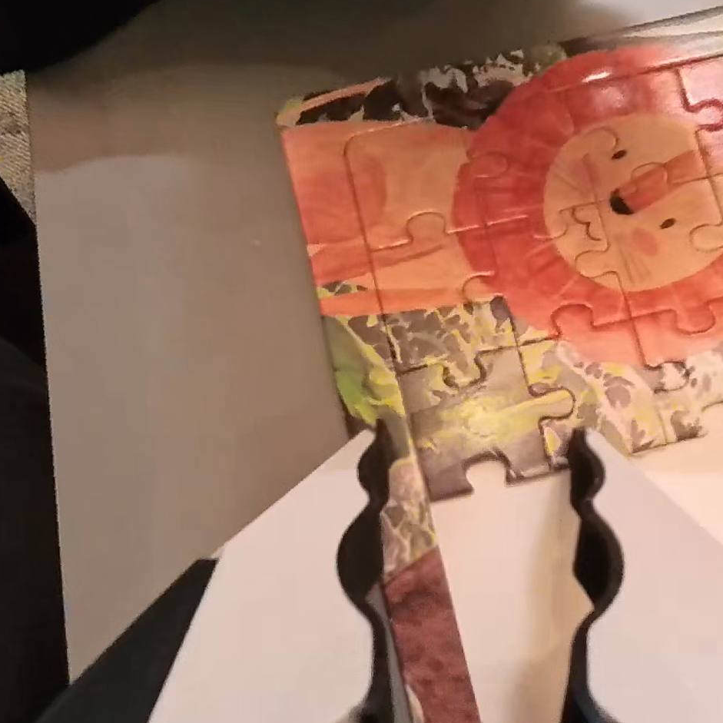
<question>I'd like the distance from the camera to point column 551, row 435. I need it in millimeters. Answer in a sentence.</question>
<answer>Along the camera's viewing axis, point column 551, row 435 is 151 millimeters out.</answer>
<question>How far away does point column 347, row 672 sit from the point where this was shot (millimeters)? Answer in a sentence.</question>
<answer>From the lens, point column 347, row 672 is about 70 millimeters away.</answer>
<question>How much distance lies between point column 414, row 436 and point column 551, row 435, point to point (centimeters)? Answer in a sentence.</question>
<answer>Point column 414, row 436 and point column 551, row 435 sit about 3.5 centimeters from each other.</answer>
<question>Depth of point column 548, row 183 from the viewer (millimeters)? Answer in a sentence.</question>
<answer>The camera sees point column 548, row 183 at a depth of 175 millimeters.</answer>
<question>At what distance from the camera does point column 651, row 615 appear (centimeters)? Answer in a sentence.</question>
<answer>Along the camera's viewing axis, point column 651, row 615 is 7.2 centimeters out.</answer>
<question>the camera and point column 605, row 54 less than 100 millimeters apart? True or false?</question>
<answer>False.</answer>
